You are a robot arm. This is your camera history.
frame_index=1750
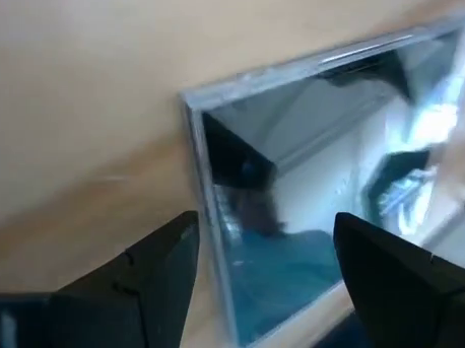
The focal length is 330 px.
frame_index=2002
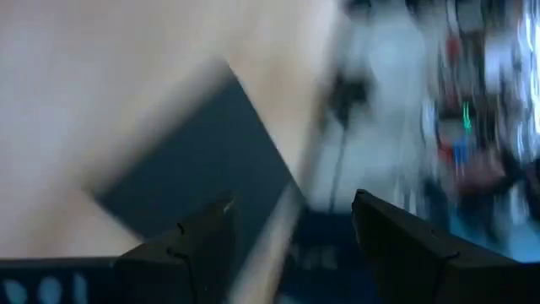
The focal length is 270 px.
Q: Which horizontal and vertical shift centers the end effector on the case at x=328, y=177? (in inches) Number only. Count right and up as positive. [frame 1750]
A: 1.1, 0.2
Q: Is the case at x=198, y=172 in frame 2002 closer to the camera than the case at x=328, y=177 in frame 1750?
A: No.
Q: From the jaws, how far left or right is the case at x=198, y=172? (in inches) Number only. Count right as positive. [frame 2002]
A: -2.1
